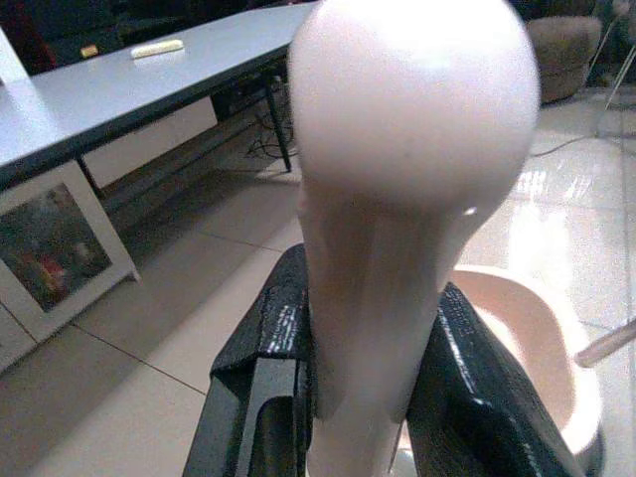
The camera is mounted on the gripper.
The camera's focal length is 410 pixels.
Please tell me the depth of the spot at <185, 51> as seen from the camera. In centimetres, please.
Around 85.3 centimetres.

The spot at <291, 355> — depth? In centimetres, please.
Around 6.0 centimetres.

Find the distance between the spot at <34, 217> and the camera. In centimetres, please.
Around 103.7 centimetres.

